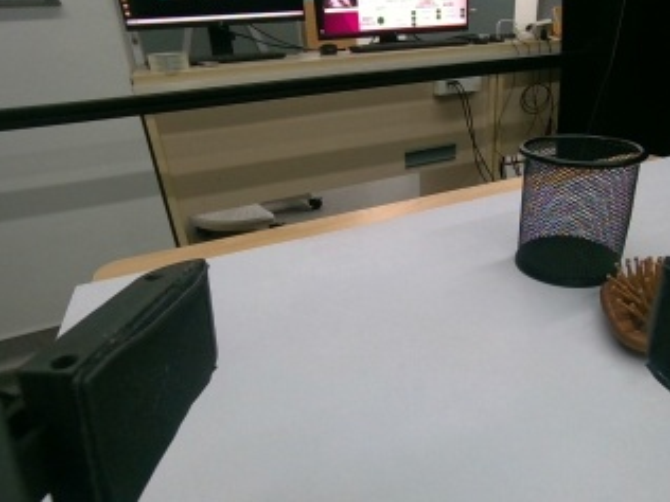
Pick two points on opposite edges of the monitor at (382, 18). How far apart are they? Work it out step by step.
Actual size ≈ 60.0 cm
Edges: (316, 18), (467, 18)
Size in the image = 467 - 316 = 151 px
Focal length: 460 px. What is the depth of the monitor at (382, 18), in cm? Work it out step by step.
Distance from the camera = focal length × actual size / size in the image = 460 × 60.0 / 151 = 182.8 cm
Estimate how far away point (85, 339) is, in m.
0.06
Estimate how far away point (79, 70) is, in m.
1.16
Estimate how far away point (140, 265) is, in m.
0.48
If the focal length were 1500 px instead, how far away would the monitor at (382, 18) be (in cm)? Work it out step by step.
Distance from the camera = focal length × actual size / size in the image = 1500 × 60.0 / 151 = 596.0 cm
